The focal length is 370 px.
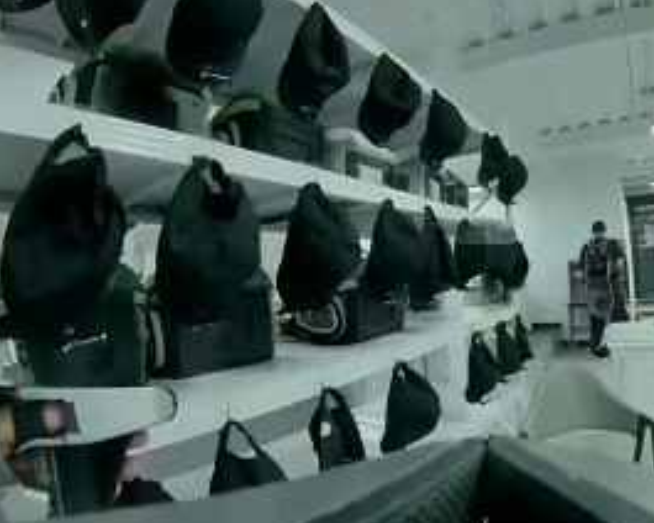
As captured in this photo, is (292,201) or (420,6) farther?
(420,6)

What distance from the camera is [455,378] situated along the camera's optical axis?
1.816 meters

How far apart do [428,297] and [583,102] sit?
3.161m

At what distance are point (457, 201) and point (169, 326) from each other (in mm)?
1242

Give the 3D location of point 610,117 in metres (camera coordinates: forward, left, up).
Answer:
(2.944, -2.828, 1.594)

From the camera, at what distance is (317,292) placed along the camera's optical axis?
0.755m

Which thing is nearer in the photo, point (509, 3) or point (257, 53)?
point (257, 53)

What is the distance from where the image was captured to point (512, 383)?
1.496 m

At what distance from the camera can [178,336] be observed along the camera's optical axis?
778 millimetres

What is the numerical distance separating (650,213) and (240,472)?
4.654m

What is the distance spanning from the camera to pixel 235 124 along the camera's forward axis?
90.9 centimetres

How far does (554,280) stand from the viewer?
12.439ft

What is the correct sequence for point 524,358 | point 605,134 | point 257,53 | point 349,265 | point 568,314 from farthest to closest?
point 568,314, point 605,134, point 524,358, point 257,53, point 349,265

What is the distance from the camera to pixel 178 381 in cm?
76.1

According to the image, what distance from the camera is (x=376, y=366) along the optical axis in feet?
2.914

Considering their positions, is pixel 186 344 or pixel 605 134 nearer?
pixel 186 344

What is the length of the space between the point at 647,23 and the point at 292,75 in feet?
7.542

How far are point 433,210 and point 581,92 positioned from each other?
2.815 metres

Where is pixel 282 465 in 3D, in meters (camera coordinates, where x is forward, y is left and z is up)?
(1.123, 0.168, -0.611)

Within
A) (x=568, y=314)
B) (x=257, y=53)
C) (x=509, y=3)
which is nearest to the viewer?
(x=257, y=53)

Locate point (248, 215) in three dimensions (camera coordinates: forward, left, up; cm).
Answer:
(59.6, 12.0, 6.8)

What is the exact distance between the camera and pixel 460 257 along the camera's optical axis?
1.177 meters

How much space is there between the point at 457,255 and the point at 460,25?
1864mm
